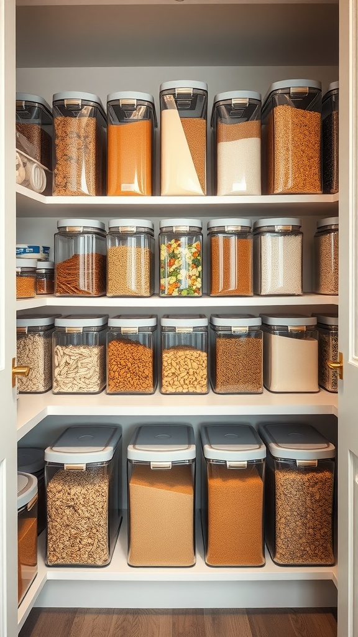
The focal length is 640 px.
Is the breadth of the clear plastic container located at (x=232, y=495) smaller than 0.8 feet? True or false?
true
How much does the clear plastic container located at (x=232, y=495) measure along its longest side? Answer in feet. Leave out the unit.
1.1
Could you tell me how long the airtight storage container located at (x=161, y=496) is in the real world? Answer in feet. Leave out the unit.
1.1
